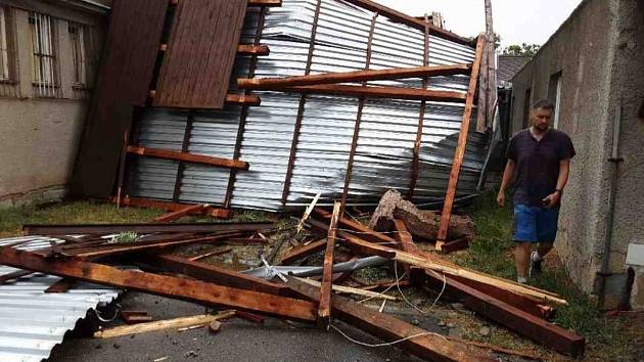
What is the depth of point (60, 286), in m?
4.553
